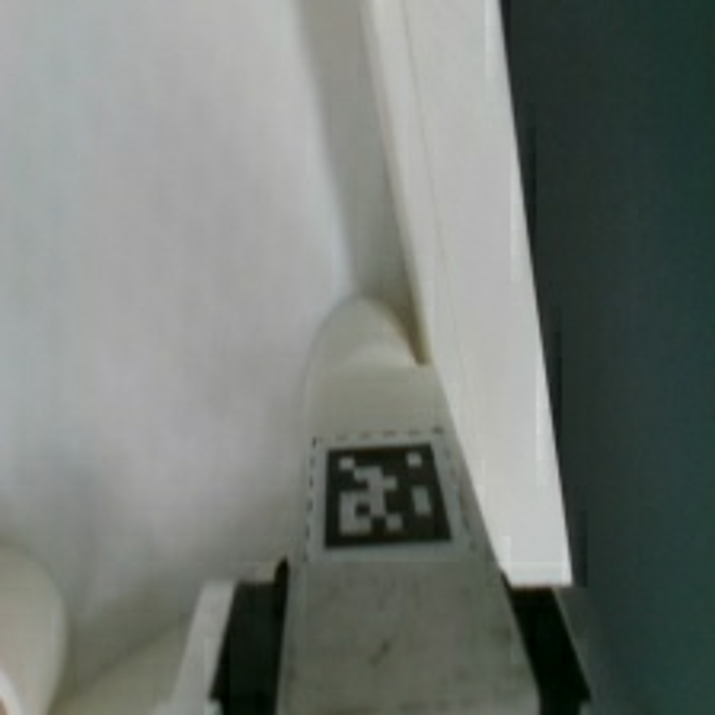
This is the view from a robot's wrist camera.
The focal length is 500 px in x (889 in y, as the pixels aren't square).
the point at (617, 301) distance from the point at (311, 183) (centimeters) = 10.1
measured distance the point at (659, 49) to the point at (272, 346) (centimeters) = 12.5
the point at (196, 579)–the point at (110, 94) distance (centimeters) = 8.4
